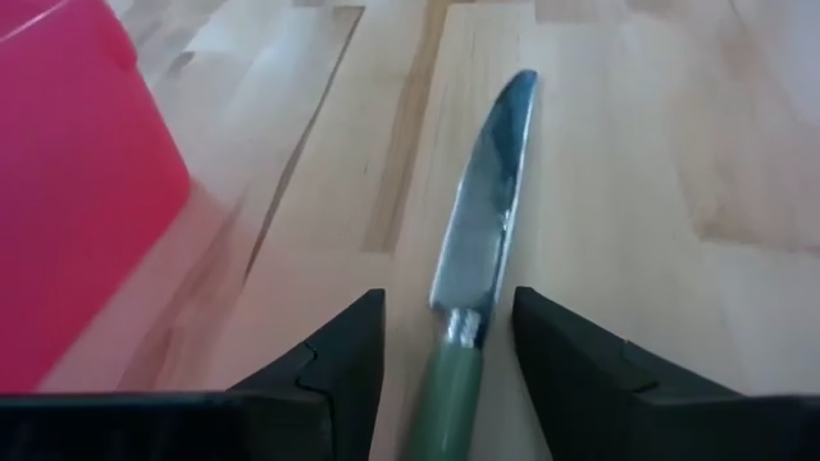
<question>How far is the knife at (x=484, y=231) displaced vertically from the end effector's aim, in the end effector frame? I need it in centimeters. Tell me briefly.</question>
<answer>About 1.8 centimeters up.</answer>
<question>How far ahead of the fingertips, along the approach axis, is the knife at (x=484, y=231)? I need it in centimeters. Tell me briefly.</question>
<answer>1.0 centimeters in the pointing direction.</answer>
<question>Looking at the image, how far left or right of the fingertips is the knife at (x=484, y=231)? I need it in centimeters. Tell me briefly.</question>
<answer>Just about 0.9 centimeters right.</answer>
